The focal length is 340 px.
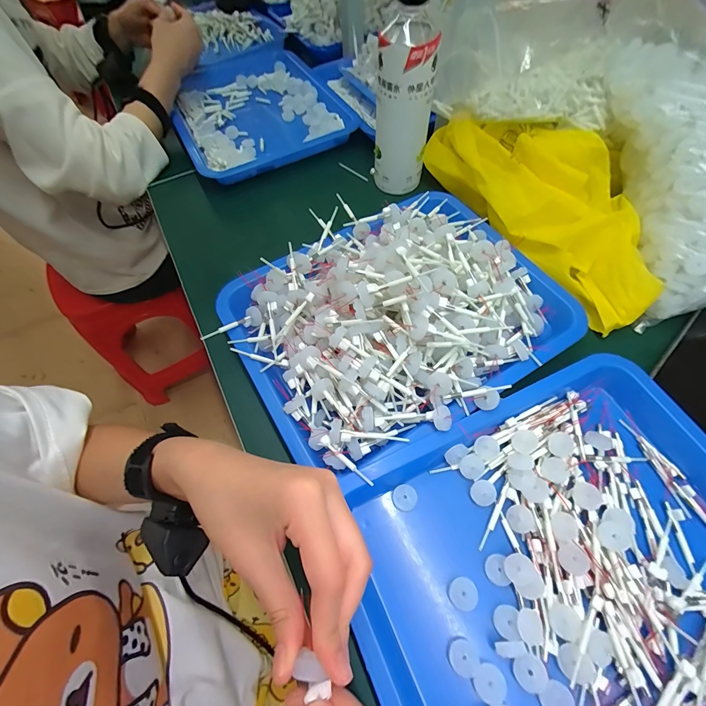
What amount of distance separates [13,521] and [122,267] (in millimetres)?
608

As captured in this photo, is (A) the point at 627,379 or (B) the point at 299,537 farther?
(A) the point at 627,379

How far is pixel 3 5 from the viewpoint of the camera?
0.47 metres

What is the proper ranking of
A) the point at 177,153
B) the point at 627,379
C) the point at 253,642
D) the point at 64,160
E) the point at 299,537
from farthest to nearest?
1. the point at 177,153
2. the point at 64,160
3. the point at 253,642
4. the point at 627,379
5. the point at 299,537

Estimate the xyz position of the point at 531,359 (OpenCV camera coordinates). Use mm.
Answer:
(172, 6, 333)

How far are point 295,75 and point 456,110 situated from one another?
362 millimetres

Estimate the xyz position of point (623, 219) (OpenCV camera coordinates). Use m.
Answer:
(0.299, -0.148, 0.382)

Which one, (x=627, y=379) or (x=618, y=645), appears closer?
(x=618, y=645)

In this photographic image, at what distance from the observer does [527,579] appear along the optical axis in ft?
0.84

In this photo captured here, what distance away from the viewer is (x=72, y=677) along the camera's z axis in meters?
0.23

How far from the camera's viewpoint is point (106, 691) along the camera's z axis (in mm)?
251

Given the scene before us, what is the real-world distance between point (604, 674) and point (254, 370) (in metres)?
0.36

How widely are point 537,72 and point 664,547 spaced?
50.1 cm

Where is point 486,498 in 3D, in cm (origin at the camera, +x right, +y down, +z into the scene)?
(11.3, 12.4, 29.4)

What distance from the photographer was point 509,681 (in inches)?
9.58

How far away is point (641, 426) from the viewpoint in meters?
0.32

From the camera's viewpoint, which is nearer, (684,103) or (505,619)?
(505,619)

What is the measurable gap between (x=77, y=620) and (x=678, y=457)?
1.637 ft

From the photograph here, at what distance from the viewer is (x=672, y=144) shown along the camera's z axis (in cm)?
34.3

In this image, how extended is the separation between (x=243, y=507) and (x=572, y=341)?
33.3 centimetres

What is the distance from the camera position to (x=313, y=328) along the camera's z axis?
33.2cm

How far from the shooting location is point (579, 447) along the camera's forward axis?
1.015 feet

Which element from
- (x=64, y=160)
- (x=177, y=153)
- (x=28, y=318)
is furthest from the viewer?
(x=28, y=318)
